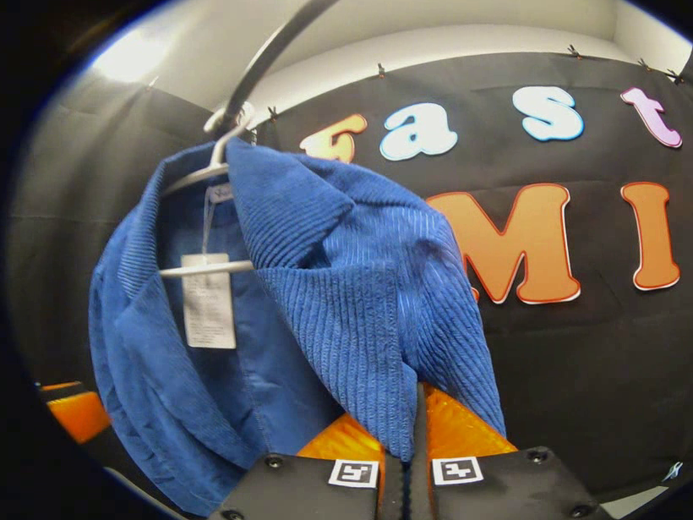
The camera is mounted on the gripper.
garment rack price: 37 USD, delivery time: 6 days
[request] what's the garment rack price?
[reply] 37 USD
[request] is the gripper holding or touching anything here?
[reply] Yes, it looks to have the front edge of the blue jacket between its fingers.
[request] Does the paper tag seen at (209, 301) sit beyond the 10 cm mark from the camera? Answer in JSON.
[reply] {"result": true}
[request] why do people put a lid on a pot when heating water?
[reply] The lid traps heat and steam, so the water boils sooner and uses less energy.
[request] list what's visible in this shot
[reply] A blue corduroy jacket with a white tag on a white hanger, a gripper with orange fingers, a black backdrop and colorful cutout letters.
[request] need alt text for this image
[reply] Wrist-camera view of a gripper at the front of a blue corduroy jacket hanging before a black backdrop with cutout letters.
